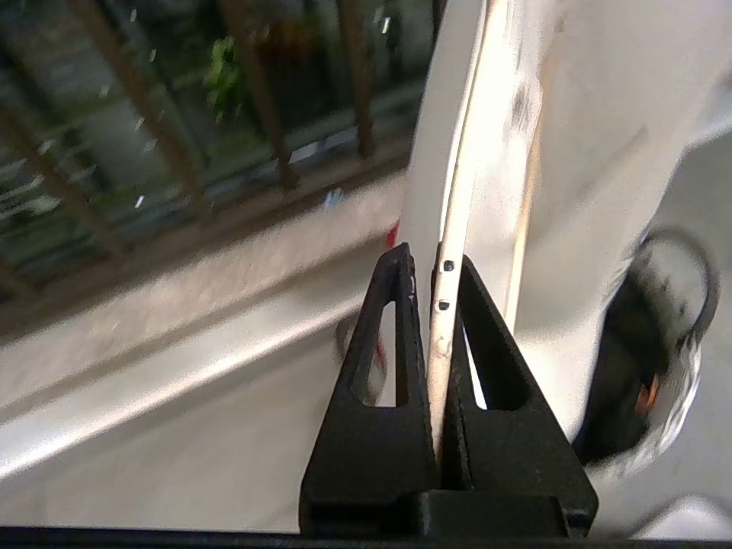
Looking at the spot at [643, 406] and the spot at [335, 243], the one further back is the spot at [335, 243].
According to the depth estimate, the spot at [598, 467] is 51 cm from the camera.
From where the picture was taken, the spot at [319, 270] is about 75 cm away.
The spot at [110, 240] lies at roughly 67 cm from the camera.
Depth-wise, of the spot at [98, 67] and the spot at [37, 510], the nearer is the spot at [98, 67].
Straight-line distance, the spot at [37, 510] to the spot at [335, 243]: 70 cm.
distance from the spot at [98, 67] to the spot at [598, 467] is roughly 66 cm
